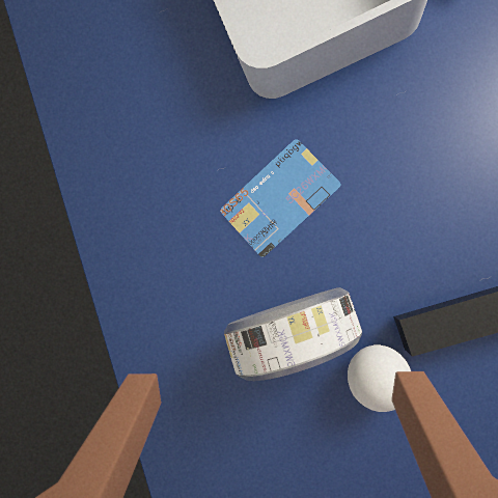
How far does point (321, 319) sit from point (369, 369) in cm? 6.1 centimeters
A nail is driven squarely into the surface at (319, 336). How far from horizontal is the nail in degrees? 65 degrees
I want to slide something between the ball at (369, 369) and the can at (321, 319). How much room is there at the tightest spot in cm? 1.2 centimeters
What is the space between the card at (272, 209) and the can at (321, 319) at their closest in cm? 4.0 centimeters
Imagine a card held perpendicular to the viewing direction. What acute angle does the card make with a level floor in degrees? 14 degrees
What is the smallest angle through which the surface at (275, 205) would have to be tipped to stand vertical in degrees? 90 degrees
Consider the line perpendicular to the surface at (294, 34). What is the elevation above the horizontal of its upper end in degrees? 90 degrees
